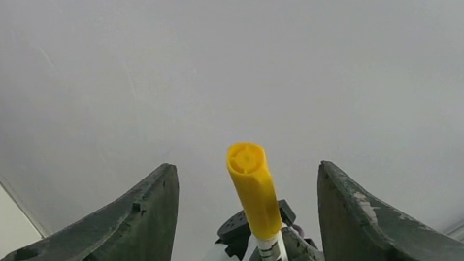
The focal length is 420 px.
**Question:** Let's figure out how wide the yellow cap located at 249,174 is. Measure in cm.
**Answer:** roughly 1.1 cm

